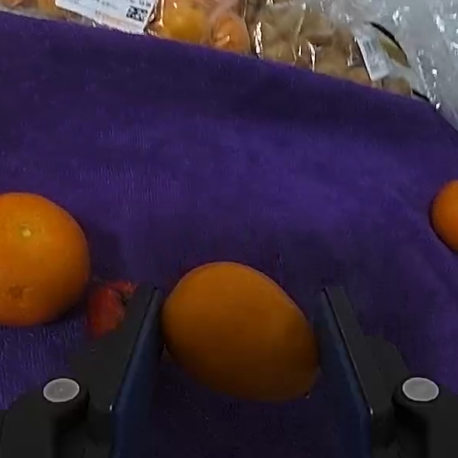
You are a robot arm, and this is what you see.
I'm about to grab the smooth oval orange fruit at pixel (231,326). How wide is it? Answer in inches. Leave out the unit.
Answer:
1.2
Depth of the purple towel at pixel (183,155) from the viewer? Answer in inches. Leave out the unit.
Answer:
8.4
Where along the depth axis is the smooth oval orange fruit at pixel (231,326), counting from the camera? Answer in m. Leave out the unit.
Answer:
0.109
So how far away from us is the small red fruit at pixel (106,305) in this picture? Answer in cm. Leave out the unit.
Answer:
12.7
